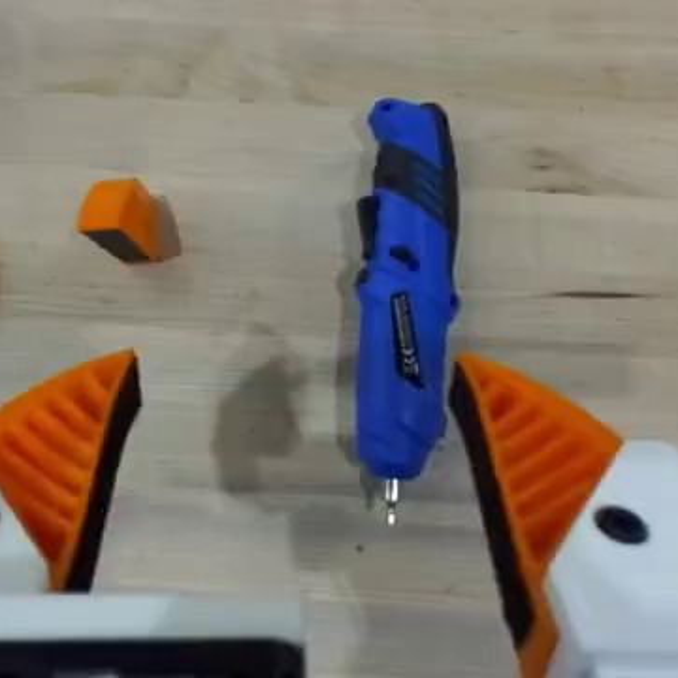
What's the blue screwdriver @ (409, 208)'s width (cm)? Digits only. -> 5.0
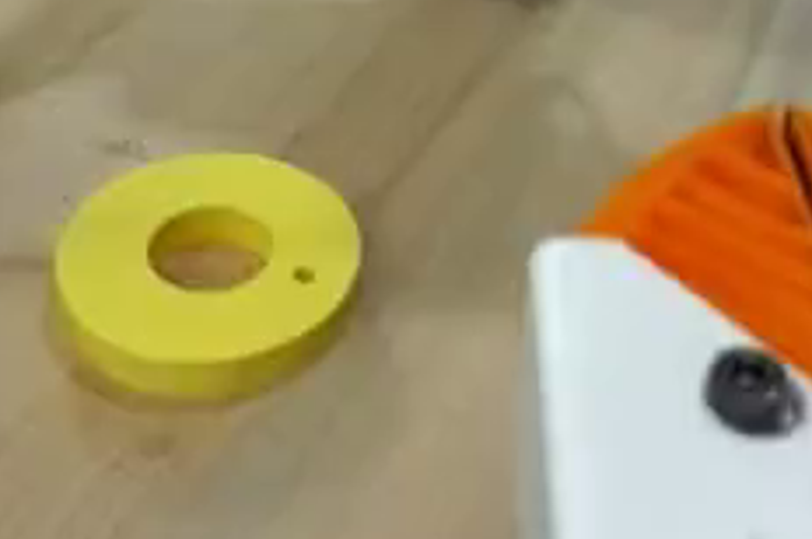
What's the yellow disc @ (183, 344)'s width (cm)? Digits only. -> 8.4
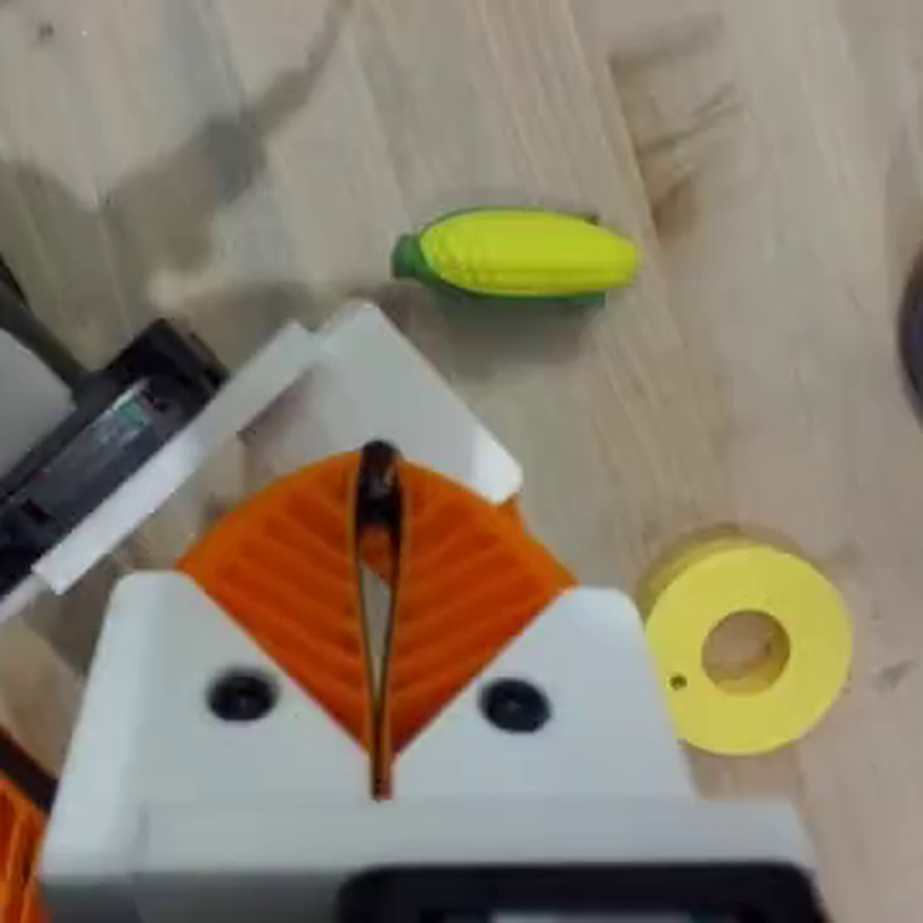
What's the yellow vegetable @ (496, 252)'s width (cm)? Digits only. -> 3.1
